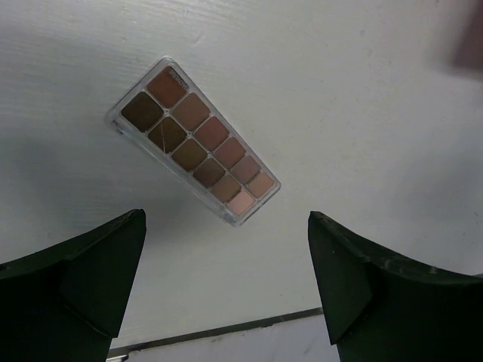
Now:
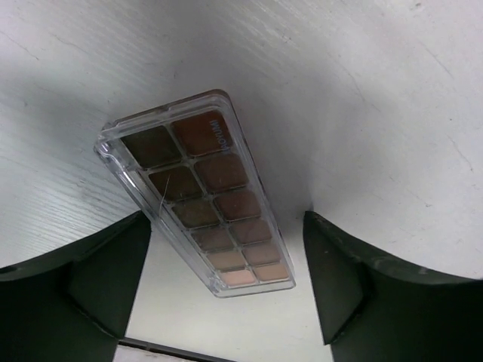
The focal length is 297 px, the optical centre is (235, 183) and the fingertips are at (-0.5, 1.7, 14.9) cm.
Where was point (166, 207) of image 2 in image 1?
[168, 158]
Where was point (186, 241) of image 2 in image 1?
[193, 184]
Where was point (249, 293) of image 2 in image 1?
[254, 211]
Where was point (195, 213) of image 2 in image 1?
[189, 154]
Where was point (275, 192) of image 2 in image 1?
[230, 113]
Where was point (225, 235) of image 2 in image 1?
[216, 164]
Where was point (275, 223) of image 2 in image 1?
[242, 138]
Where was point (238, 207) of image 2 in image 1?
[213, 134]
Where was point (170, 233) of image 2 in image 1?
[181, 179]
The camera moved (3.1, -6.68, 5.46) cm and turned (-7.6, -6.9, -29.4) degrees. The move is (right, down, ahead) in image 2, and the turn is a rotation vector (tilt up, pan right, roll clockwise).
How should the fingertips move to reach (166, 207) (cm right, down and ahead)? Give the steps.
In image 1: (168, 158)
Lens distortion: small
Without the rotation = (168, 158) rotated by (7.6, 6.9, 29.4) degrees = (233, 99)
Shift in y = 99 - 207 = -108 px
Pixels from centre = 99 - 183 = -84 px
Depth = (focal length * move down - pixels from centre * move ahead) / shift = (297 * (-6.68) - (-84) * 5.46) / (-108) = (-1983.96 - (-458.64)) / (-108) = -1525.32 / (-108) = 14.1 cm
Right of the camera = (x - centre x) * depth / focal length = (166 - 235) * 14.1 / 297 = -3.3 cm
Down from the camera = (y - centre y) * depth / focal length = (207 - 183) * 14.1 / 297 = 1.1 cm
Offset = (right, down, depth) - fingertips = (-3.3, 1.1, 14.1) - (-0.5, 1.7, 14.9) = (-2.8, -0.6, -0.8) cm
Between the fingers? maybe
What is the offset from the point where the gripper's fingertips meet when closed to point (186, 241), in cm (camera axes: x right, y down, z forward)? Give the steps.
In image 1: (193, 184)
Lens distortion: small
Without the rotation = (193, 184) rotated by (7.6, 6.9, 29.4) degrees = (242, 134)
Shift in y = 134 - 241 = -107 px
Pixels from centre = 134 - 183 = -49 px
Depth = (focal length * move down - pixels from centre * move ahead) / shift = (297 * (-6.68) - (-49) * 5.46) / (-107) = (-1983.96 - (-267.54)) / (-107) = -1716.42 / (-107) = 16.0 cm
Right of the camera = (x - centre x) * depth / focal length = (186 - 235) * 16.0 / 297 = -2.6 cm
Down from the camera = (y - centre y) * depth / focal length = (241 - 183) * 16.0 / 297 = 3.1 cm
Offset = (right, down, depth) - fingertips = (-2.6, 3.1, 16.0) - (-0.5, 1.7, 14.9) = (-2.1, 1.4, 1.1) cm
Between the fingers? maybe
